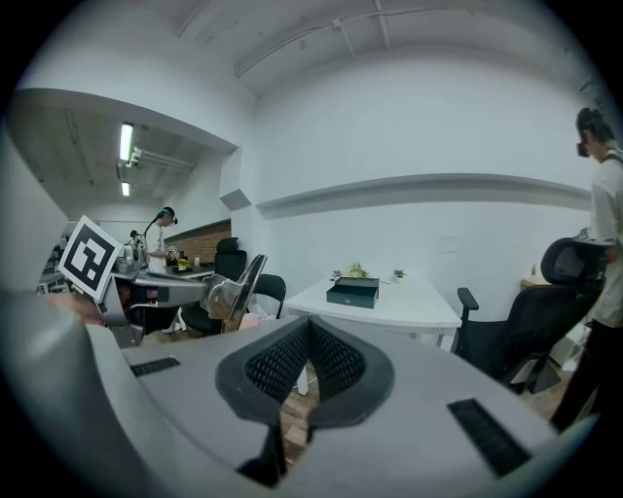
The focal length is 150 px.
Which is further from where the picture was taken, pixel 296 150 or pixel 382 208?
pixel 296 150

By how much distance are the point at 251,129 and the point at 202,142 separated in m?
0.59

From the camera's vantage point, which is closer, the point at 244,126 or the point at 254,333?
the point at 254,333

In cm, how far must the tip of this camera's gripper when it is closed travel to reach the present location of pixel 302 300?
68.3

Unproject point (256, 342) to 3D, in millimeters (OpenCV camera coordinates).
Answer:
(-31, 53, 69)

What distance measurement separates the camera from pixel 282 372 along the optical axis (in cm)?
7.2

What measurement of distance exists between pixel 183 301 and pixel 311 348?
0.563 feet

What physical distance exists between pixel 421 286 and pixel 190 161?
4.49 meters

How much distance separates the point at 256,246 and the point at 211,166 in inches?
71.45

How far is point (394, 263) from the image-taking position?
1.00 metres

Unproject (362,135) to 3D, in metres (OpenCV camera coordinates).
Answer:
(0.363, -0.813, 0.900)

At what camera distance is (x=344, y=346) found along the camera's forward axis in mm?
71

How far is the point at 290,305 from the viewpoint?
705mm

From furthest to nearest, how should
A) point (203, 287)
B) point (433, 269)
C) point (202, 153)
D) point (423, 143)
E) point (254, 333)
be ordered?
point (202, 153) → point (433, 269) → point (423, 143) → point (203, 287) → point (254, 333)

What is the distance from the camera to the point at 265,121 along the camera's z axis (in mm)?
1350

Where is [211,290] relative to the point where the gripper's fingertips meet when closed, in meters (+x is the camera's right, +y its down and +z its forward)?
(-0.138, 0.010, 0.075)

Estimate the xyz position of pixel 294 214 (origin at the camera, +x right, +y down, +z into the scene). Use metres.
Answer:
(-0.177, -0.306, 1.383)

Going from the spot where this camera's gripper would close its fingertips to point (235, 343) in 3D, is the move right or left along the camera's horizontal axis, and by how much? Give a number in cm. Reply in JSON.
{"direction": "left", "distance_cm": 3.5}

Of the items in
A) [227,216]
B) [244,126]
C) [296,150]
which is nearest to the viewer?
[296,150]

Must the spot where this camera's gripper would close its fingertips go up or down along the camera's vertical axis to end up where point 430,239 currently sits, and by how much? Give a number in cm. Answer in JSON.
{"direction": "up", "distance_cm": 9.9}

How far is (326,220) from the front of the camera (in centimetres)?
123.6

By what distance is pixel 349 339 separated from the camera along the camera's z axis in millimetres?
73

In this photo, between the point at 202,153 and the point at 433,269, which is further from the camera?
the point at 202,153

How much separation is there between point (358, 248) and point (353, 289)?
0.44m

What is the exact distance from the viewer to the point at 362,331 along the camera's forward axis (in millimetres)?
82

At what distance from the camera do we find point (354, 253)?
3.727 ft

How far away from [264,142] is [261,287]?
1490mm
